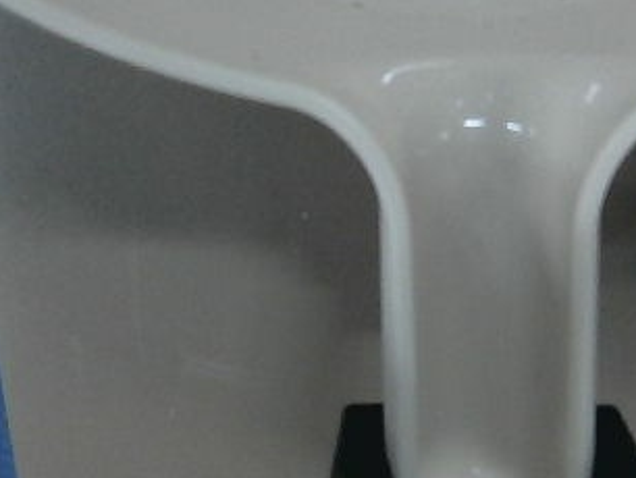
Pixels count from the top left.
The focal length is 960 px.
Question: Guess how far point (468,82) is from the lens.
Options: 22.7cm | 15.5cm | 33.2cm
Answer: 15.5cm

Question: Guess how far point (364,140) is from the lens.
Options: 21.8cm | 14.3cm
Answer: 14.3cm

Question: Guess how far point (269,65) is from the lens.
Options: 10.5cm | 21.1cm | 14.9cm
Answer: 14.9cm

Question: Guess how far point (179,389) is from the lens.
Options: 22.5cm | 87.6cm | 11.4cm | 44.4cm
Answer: 22.5cm

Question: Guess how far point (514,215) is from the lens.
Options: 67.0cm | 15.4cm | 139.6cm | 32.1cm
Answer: 15.4cm

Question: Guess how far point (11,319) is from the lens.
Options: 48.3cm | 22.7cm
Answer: 22.7cm

